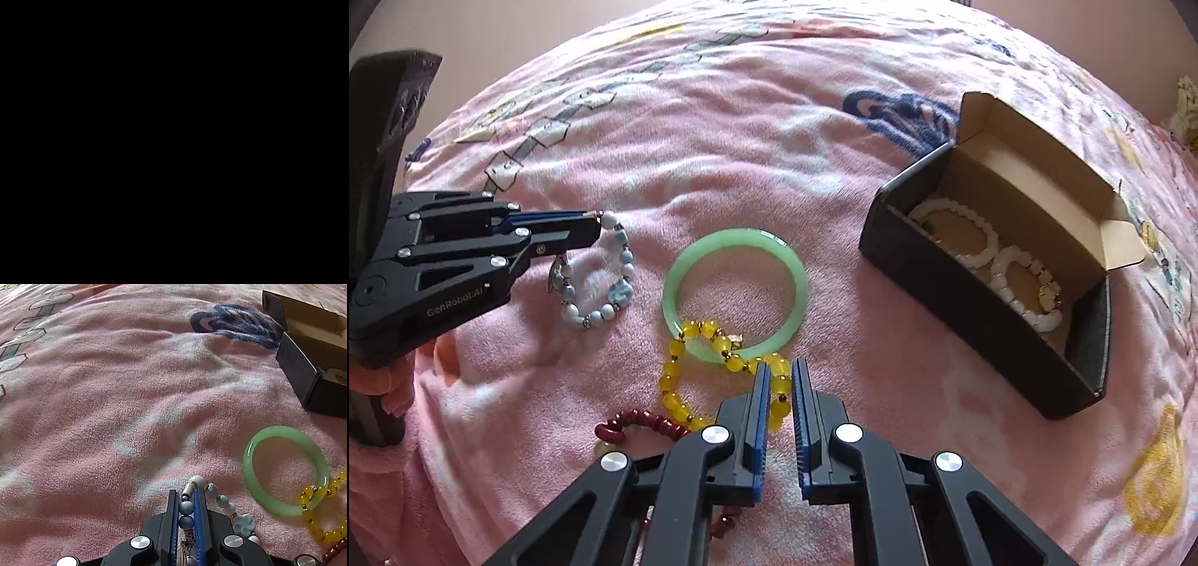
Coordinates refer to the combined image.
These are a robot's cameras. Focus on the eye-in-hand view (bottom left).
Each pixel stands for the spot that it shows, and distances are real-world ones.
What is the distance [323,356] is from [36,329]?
388 mm

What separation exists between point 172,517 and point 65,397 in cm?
14.9

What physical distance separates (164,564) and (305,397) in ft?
0.622

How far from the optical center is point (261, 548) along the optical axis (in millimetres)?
69

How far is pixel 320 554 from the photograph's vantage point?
0.118m

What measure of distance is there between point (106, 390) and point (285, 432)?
157 mm

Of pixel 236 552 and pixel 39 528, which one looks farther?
pixel 39 528

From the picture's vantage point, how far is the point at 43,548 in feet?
0.383

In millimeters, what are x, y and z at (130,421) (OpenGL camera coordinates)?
(-33, 3, -180)

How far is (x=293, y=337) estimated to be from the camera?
0.243 m

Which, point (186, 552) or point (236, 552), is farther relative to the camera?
point (186, 552)

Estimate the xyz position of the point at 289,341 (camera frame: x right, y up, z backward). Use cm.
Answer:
(12.6, 9.4, -22.5)

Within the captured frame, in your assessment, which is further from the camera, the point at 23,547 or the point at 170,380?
the point at 170,380

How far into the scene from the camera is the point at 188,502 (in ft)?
0.354

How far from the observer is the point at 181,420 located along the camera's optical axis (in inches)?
7.18

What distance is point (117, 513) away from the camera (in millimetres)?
135

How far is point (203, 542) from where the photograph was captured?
0.077 metres
